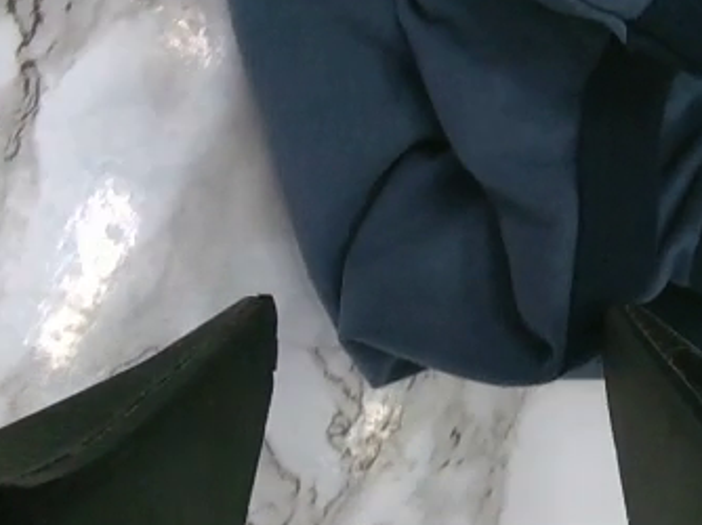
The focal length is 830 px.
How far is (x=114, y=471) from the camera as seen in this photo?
0.089 m

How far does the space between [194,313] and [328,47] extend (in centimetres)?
7.1

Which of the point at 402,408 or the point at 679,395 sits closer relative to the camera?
the point at 679,395

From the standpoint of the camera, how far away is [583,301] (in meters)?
0.144

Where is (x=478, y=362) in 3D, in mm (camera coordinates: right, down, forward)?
(25, 19, 159)

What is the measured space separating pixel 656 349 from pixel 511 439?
104 mm

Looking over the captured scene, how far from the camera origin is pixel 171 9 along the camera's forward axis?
0.174m

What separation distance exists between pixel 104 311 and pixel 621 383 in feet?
0.379

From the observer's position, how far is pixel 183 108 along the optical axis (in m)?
0.180

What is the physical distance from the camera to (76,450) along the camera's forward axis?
0.287ft

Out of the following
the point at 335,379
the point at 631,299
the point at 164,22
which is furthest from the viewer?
the point at 335,379

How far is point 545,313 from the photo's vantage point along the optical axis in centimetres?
14.6

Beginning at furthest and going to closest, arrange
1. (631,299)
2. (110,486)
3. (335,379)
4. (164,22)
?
(335,379) > (164,22) > (631,299) > (110,486)

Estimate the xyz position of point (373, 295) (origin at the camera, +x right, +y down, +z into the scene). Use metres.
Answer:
(0.005, 0.006, 0.162)

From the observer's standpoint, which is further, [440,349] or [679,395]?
[440,349]

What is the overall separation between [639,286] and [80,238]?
118 millimetres

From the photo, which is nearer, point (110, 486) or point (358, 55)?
point (110, 486)

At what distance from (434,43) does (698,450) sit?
0.089 m

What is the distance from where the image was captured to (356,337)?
0.167 meters

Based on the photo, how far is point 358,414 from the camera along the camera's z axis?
0.204 meters

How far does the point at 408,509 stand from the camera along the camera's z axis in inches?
8.40

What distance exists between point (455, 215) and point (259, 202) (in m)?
0.049

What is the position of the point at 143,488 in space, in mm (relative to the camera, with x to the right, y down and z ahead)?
(-23, 25, 97)
